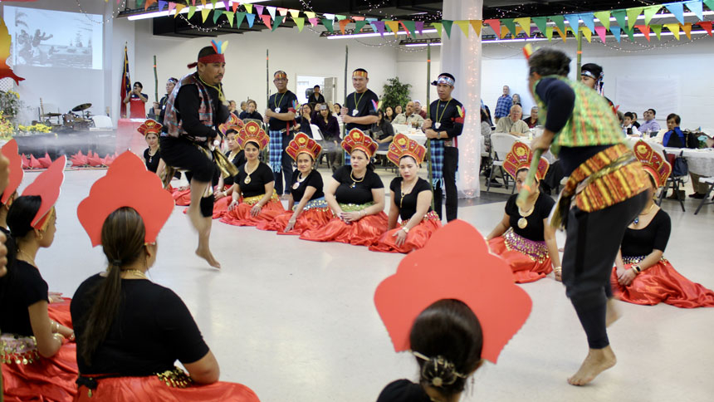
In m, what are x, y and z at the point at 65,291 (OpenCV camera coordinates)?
(-1.73, 0.54, 3.70)

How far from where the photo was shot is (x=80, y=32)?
15297mm

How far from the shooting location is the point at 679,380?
8.59 ft

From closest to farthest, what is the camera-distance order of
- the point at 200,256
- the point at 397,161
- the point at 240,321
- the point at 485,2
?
1. the point at 240,321
2. the point at 200,256
3. the point at 397,161
4. the point at 485,2

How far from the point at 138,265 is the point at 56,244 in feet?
12.3

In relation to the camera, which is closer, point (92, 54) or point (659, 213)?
point (659, 213)

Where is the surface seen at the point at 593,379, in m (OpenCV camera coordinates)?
(0.97, 0.73, 2.56)

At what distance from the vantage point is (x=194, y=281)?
3967 millimetres

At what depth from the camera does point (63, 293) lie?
3.67 meters

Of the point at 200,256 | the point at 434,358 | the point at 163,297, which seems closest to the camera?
the point at 434,358

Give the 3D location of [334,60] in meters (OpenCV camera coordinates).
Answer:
(-0.70, -4.50, 19.98)

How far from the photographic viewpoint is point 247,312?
3.38m

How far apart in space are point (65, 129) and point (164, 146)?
865cm

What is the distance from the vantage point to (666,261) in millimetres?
3832

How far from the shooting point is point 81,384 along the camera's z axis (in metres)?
1.67

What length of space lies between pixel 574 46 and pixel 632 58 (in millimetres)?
1619

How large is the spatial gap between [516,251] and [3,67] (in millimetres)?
3447

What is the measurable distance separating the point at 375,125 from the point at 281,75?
3352 mm

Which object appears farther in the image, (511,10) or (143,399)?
(511,10)

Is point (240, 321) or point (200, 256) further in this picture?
point (200, 256)

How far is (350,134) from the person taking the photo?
5434 millimetres

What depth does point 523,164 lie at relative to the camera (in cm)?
453

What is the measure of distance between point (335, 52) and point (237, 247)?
1574 centimetres
